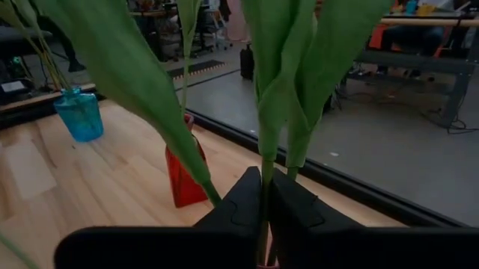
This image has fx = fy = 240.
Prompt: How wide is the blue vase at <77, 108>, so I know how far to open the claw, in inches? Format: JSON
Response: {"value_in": 2.6}

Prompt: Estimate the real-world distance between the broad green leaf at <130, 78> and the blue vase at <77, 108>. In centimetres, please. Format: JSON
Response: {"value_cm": 44.4}

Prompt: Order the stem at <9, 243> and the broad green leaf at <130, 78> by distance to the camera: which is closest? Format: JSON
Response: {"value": "broad green leaf"}

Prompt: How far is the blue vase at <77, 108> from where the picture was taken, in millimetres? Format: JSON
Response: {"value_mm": 431}

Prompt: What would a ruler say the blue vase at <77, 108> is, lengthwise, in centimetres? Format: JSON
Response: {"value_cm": 9.6}

